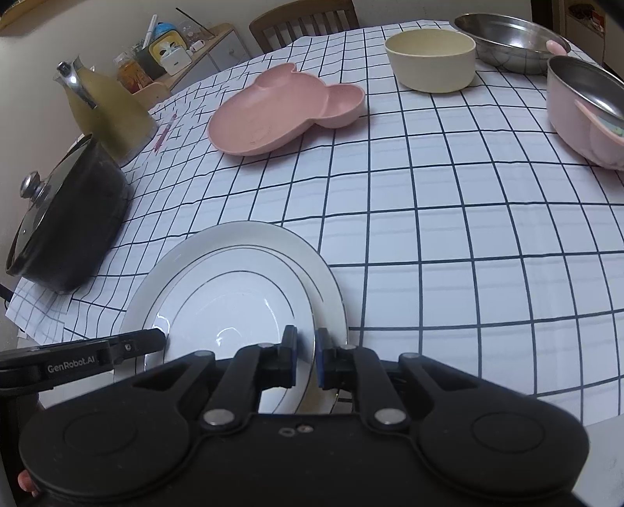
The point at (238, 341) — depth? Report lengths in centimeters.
Looks like 18 cm.
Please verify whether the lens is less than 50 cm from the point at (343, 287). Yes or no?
Yes.
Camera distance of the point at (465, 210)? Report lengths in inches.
Maybe 8 in.
